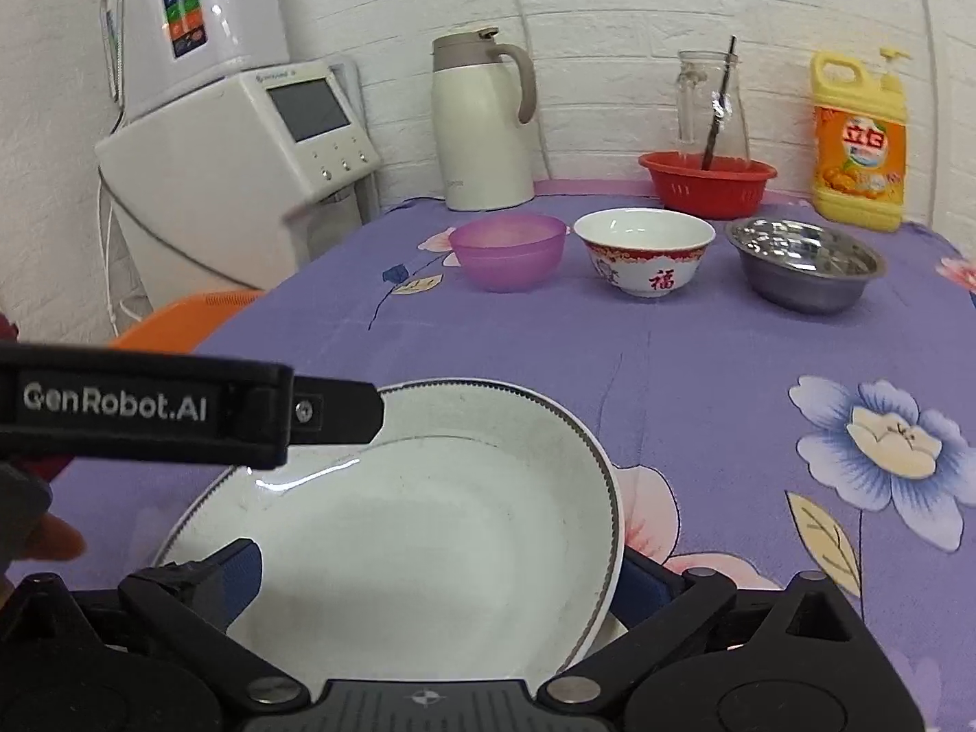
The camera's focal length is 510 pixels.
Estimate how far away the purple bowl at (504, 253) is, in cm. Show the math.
Real size ≈ 8.5 cm
Opposite edges: (457, 255), (563, 249)
Size in pixels = sqrt((563 - 457)^2 + (255 - 249)^2) = 106 px
Distance from the camera = focal length * real size / size in pixels = 510 * 8.5 / 106 = 40.9 cm
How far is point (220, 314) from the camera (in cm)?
79.6
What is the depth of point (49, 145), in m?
0.665
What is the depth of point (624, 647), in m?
0.065
